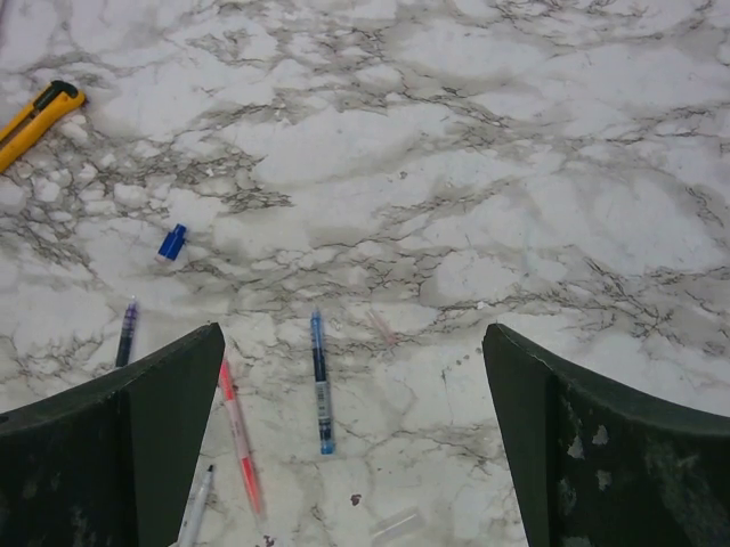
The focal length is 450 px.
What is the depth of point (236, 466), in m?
0.373
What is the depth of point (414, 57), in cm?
42.2
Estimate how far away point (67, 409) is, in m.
0.080
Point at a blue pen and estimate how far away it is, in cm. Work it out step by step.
Location: (317, 339)
Edge pixels: (315, 311), (328, 453)
Size in the image = √((328 - 315)² + (453 - 311)²) = 143 px
Actual size ≈ 11.6 cm
Distance = focal length × actual size / size in the image = 450 × 11.6 / 143 = 36.5 cm
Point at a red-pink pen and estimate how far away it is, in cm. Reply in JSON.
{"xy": [234, 416], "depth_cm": 37.2}
